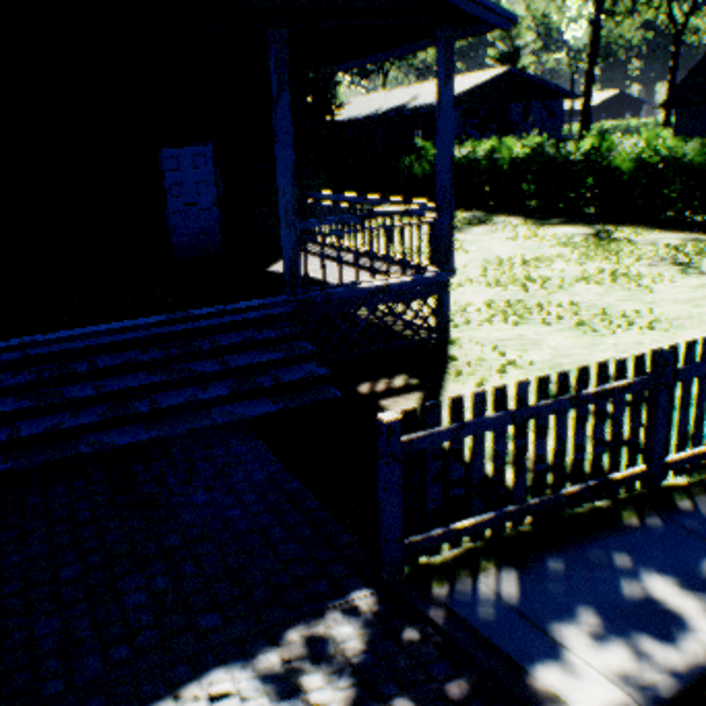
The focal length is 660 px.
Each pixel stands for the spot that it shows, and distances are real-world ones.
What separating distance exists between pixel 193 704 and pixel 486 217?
72.3ft

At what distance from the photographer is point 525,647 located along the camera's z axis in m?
4.24

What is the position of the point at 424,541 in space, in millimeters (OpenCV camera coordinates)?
(479, 1358, 4983)

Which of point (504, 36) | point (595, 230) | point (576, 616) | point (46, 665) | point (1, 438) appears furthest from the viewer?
point (504, 36)

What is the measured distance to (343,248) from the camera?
12886mm

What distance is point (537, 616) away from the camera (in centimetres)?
450

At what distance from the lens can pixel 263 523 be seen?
566 cm

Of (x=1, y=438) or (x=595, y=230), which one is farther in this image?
(x=595, y=230)

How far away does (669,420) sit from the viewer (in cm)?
599

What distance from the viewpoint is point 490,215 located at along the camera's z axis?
2452 centimetres

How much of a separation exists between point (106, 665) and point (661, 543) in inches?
157

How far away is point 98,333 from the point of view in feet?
25.4

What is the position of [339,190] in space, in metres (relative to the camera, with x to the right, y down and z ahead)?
(-0.85, -8.33, 33.58)

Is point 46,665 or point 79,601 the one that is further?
point 79,601

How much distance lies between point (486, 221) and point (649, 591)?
1941 centimetres

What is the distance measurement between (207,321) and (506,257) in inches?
405

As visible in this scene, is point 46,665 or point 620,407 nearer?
point 46,665

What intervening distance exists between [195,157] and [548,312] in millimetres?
7192

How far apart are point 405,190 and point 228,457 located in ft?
92.9

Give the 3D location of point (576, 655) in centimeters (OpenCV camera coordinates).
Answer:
(127, 176, 418)

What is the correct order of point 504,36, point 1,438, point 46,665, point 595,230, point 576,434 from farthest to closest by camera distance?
point 504,36 → point 595,230 → point 1,438 → point 576,434 → point 46,665

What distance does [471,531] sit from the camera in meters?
5.18

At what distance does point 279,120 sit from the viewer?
8.28 metres
